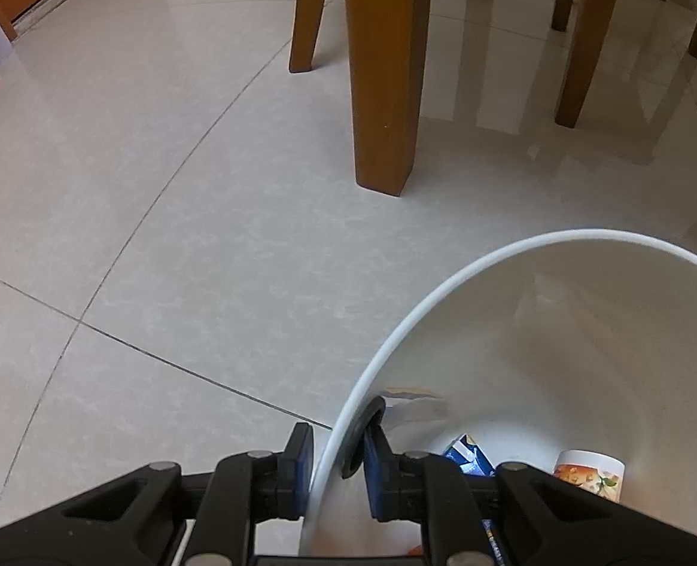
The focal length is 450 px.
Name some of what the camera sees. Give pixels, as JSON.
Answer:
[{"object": "white bin", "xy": [554, 238]}]

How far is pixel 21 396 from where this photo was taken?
15.58 inches

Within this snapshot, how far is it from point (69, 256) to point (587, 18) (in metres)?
0.704

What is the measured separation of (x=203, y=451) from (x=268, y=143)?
0.378 metres

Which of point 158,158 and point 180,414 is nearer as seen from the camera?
point 180,414

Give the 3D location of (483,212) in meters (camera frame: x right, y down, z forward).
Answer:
(0.150, -0.079, 0.481)

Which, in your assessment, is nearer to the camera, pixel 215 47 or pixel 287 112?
pixel 287 112

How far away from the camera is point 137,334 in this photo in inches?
16.85

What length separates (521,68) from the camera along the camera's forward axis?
2.054ft

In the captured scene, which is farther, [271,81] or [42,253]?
[271,81]

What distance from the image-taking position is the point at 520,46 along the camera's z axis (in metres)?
0.666

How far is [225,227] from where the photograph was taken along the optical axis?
0.488 meters

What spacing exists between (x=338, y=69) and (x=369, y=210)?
284 millimetres

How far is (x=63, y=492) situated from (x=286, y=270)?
333 millimetres

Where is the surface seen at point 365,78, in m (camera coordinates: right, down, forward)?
(0.016, -0.185, 0.375)

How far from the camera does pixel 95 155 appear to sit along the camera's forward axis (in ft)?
1.886

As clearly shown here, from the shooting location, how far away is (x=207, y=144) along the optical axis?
55.8 centimetres

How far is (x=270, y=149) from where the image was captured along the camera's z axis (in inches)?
21.39
